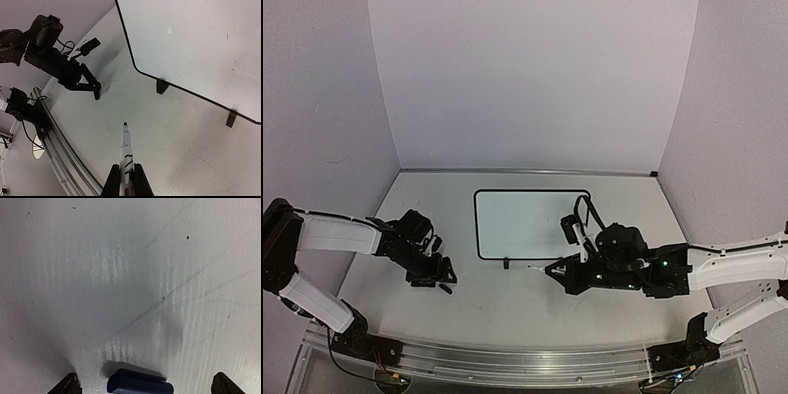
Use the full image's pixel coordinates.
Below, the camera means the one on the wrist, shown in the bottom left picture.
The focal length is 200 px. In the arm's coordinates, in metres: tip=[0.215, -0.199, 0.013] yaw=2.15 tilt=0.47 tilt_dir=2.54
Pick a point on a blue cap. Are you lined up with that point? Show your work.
Blue cap: pixel (140, 385)
Spot straight below the gripper: (136, 364)
Gap right in the image ≈ 0.000 m
Gap up in the image ≈ -0.009 m
Image right, in the arm's axes = (cos(yaw), sin(yaw)) = (cos(2.15), sin(2.15)) = (-0.547, 0.837)
Image up, in the arm's axes = (-sin(yaw), cos(yaw)) = (-0.837, -0.547)
Move = gap right × image right + gap up × image up = 0.000 × (-0.547, 0.837) + (-0.009) × (-0.837, -0.547) = (0.008, 0.005) m
Goal = tip + move = (0.215, -0.199) + (0.008, 0.005) = (0.223, -0.194) m
Length of the move = √(0.008² + 0.005²) = 0.009 m
Lined up (within 0.02 m)? 0.009 < 0.02, so yes
